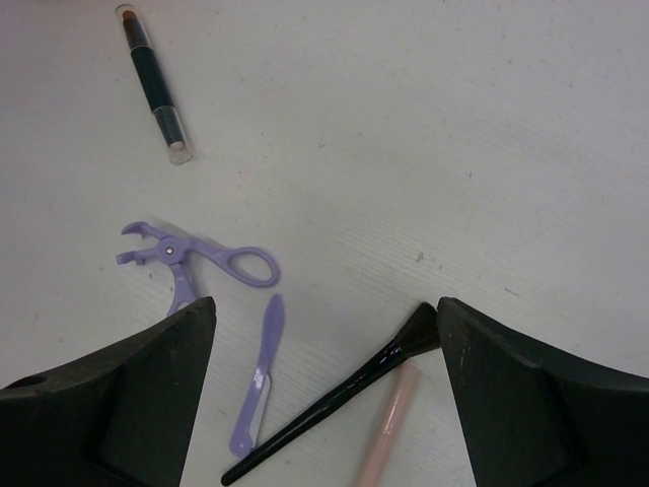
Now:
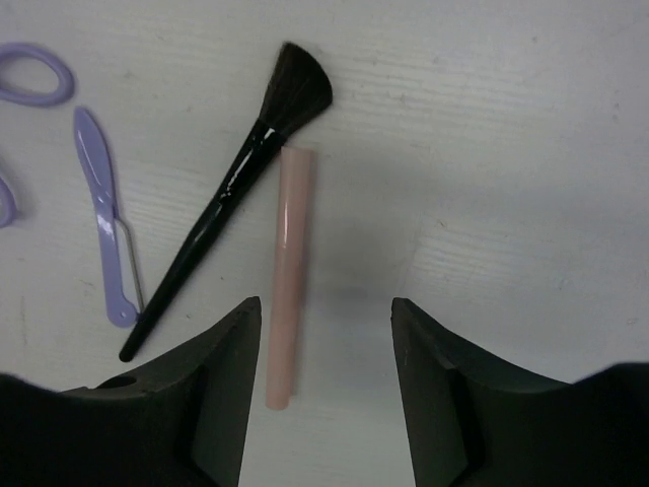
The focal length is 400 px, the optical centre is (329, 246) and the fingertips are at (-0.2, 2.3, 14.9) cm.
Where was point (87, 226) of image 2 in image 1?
[241, 370]
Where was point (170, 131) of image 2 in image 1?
[328, 327]
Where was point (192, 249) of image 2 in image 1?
[317, 413]
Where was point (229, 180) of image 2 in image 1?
[363, 372]
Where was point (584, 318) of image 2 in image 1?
out of view
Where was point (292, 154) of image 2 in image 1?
[409, 370]
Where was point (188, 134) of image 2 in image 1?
[340, 332]
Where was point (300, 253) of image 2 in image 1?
[392, 440]
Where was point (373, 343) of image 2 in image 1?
out of view
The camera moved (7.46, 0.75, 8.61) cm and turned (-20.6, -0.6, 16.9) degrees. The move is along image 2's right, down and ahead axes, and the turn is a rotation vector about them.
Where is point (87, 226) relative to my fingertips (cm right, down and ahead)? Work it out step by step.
In image 1: (241, 370)
Lens distortion: small
Without the rotation = (241, 370) rotated by (20.6, 0.6, -16.9) degrees = (267, 243)
Shift in x = 267 - 87 = 180 px
Pixels from centre = 267 - 329 = -62 px
Depth = (focal length * move right - pixels from centre * move ahead) / shift = (400 * 7.46 - (-62) * 8.61) / 180 = (2984 - (-533.82)) / 180 = 3517.82 / 180 = 19.5 cm
Right of the camera = (x - centre x) * depth / focal length = (87 - 329) * 19.5 / 400 = -11.8 cm
Down from the camera = (y - centre y) * depth / focal length = (226 - 246) * 19.5 / 400 = -1.0 cm
From the fingertips = (right, down, depth) - fingertips = (-11.8, -1.0, 19.5) - (-0.2, 2.3, 14.9) = (-11.6, -3.3, 4.6) cm
Would closing now pinch that exact spot? no
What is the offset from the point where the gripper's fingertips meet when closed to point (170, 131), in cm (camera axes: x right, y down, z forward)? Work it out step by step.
In image 1: (328, 327)
Lens distortion: small
Without the rotation = (328, 327) rotated by (20.6, 0.6, -16.9) degrees = (334, 180)
Shift in x = 334 - 170 = 164 px
Pixels from centre = 334 - 329 = 5 px
Depth = (focal length * move right - pixels from centre * move ahead) / shift = (400 * 7.46 - 5 * 8.61) / 164 = (2984 - 43.05) / 164 = 2940.95 / 164 = 17.9 cm
Right of the camera = (x - centre x) * depth / focal length = (170 - 329) * 17.9 / 400 = -7.1 cm
Down from the camera = (y - centre y) * depth / focal length = (131 - 246) * 17.9 / 400 = -5.1 cm
From the fingertips = (right, down, depth) - fingertips = (-7.1, -5.1, 17.9) - (-0.2, 2.3, 14.9) = (-6.9, -7.4, 3.0) cm
Would closing now pinch that exact spot? no
